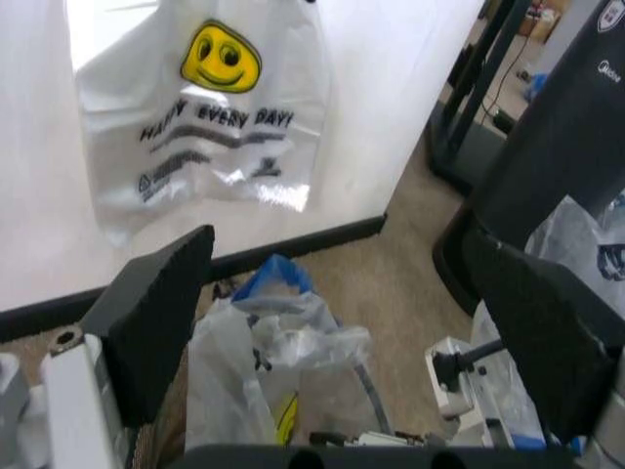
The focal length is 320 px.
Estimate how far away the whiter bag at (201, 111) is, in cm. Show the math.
Real size ≈ 29.1 cm
Opposite edges: (84, 128), (328, 94)
Size in pixels = sqrt((328 - 84)^2 + (128 - 94)^2) = 246 px
Distance from the camera = focal length * real size / size in pixels = 320 * 29.1 / 246 = 37.9 cm
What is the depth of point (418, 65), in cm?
59.2
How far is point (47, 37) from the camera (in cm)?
30.1
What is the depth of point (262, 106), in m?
0.43
